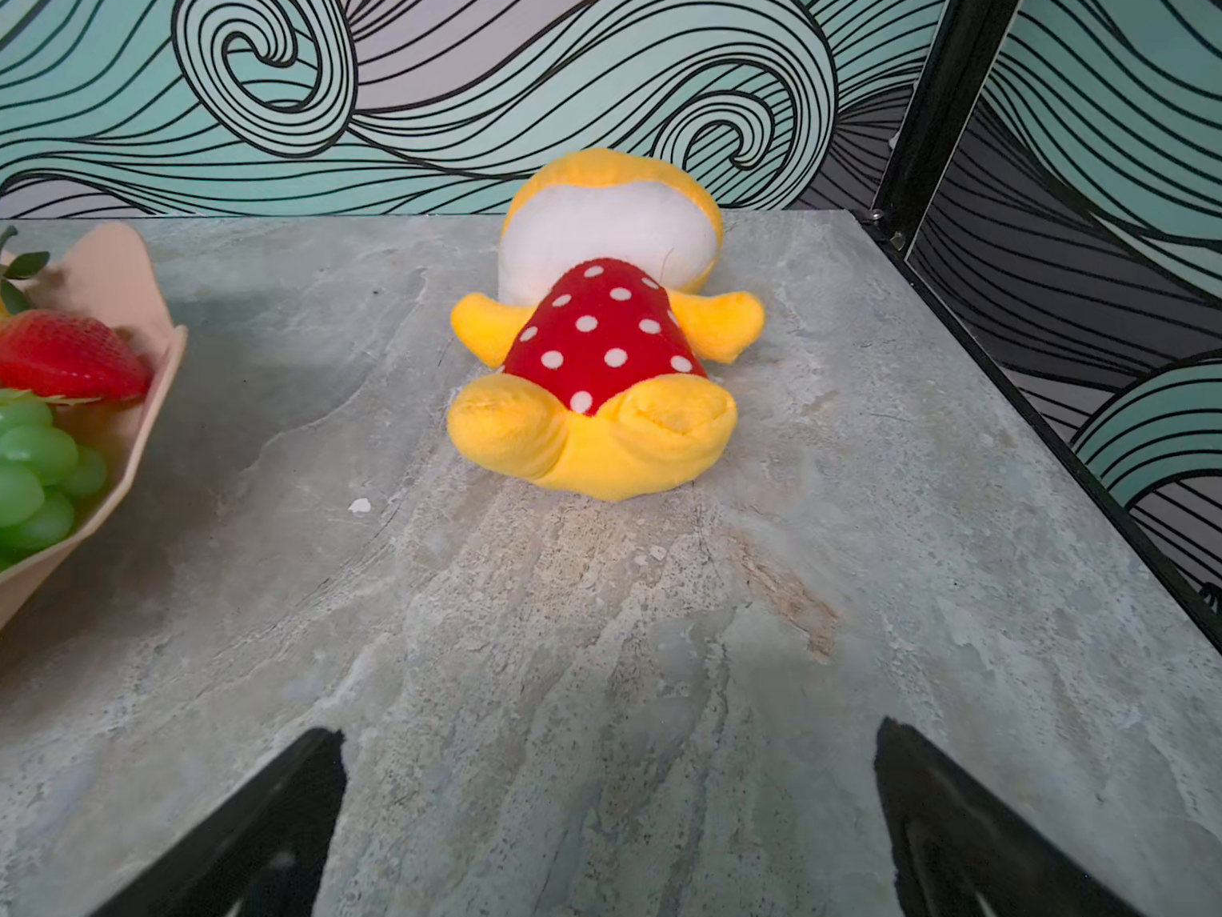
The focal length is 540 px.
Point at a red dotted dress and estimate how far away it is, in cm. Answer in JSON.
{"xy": [601, 340], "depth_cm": 20.0}
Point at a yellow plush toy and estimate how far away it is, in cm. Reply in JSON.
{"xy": [601, 413], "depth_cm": 18.8}
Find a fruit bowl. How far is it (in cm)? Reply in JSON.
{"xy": [99, 283], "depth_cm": 21.9}
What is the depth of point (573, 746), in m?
0.165
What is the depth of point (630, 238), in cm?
23.3
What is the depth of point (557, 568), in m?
0.205
